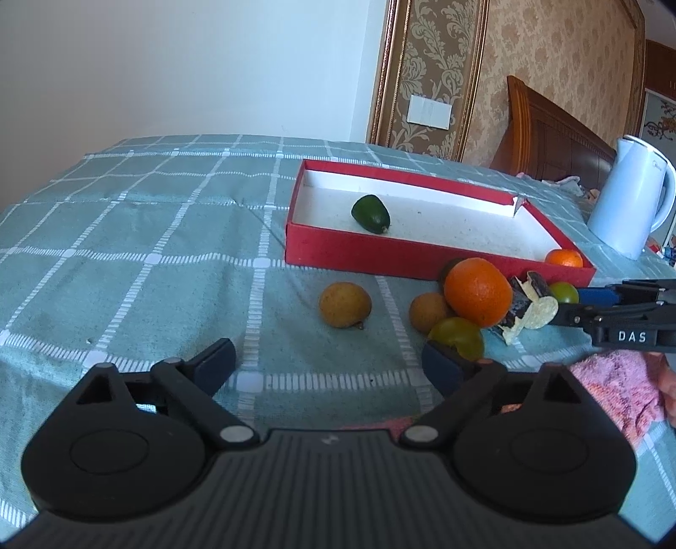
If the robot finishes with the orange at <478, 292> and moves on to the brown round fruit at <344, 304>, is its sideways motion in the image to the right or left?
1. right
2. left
2.
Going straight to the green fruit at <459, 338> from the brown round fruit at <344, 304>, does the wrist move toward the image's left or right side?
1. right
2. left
1.
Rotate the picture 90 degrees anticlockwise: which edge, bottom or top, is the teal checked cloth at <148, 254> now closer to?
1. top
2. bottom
2.
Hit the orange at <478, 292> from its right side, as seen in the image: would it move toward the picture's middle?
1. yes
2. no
1.
